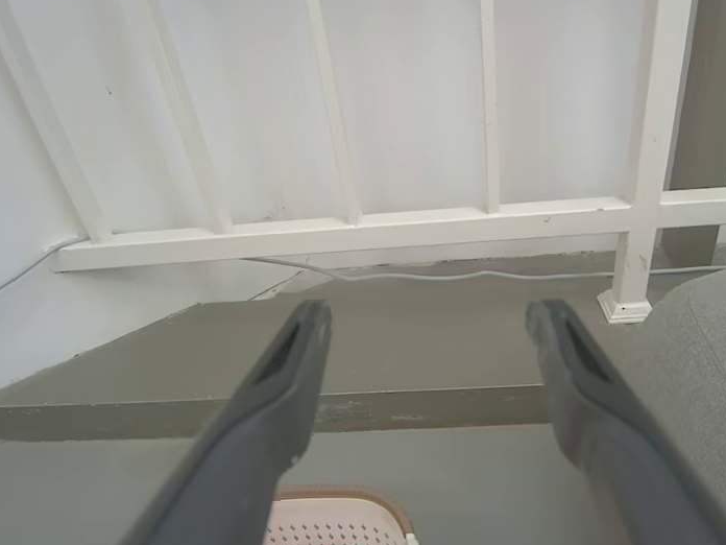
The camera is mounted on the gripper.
Query: I'd like to know how much farther the spot at (420, 242) is than the basket @ (345, 531) from where the camera is. Report lengths in metres.
Result: 0.206 m
Query: am i right that the spot at (338, 454) is further from camera than the spot at (564, 99)
Reply YES or NO.
Result: NO
Query: Say the depth of the spot at (390, 197). Report lengths in metres.
Result: 1.002 m
Query: What's the z-distance of the spot at (698, 235) from the camera, in metres?
Result: 0.845 m
Query: Depth estimate for the spot at (20, 151), please. Report lengths in metres.
Result: 0.768 m
Query: How far would I have to move to get from the basket @ (345, 531) to the spot at (20, 151) in a straight line, in metres?
Result: 0.687 m
